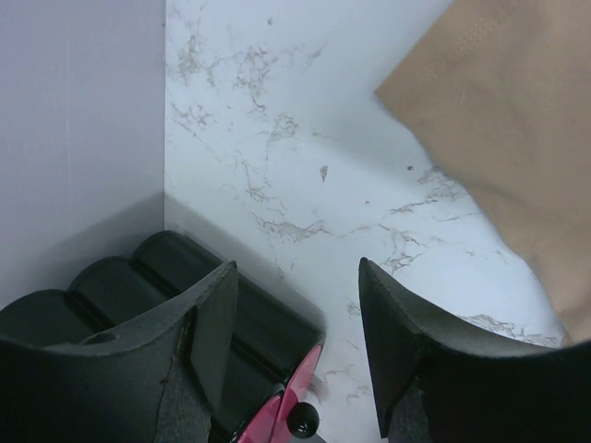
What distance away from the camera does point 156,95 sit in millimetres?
314

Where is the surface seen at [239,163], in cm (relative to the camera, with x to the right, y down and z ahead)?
(-5.1, -4.9, 29.9)

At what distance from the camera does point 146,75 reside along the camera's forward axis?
0.969 ft

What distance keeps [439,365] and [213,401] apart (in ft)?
0.239

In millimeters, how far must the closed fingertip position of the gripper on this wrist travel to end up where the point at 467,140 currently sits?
118

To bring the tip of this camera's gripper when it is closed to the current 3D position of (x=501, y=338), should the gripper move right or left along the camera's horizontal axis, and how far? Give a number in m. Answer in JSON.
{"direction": "right", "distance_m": 0.042}

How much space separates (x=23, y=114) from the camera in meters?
0.235

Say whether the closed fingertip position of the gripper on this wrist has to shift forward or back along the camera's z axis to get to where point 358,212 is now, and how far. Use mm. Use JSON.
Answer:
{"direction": "forward", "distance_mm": 101}

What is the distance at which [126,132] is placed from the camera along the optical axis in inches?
12.11

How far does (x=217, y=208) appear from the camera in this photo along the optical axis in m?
0.339

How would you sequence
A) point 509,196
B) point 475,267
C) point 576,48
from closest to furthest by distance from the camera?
point 576,48, point 509,196, point 475,267

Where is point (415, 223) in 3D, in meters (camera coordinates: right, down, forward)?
(0.072, 0.001, 0.229)

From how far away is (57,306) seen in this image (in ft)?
0.903

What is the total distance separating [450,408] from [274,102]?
0.231m

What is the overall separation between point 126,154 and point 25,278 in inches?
5.15

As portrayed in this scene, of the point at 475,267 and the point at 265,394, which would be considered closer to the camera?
the point at 475,267

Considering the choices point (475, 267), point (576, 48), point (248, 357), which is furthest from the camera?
point (248, 357)

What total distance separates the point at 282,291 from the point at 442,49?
23.0 centimetres

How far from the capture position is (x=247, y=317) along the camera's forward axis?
0.301 m

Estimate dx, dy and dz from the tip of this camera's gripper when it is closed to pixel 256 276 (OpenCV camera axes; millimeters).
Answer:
(-41, 32, 197)

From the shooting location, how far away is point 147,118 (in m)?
0.318

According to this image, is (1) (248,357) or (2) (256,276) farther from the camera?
(2) (256,276)

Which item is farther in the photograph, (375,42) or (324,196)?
(324,196)

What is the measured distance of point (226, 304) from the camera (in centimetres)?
12.4

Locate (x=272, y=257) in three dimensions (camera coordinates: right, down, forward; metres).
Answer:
(-0.025, 0.030, 0.320)

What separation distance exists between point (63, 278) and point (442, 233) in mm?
325

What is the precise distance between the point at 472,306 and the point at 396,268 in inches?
2.07
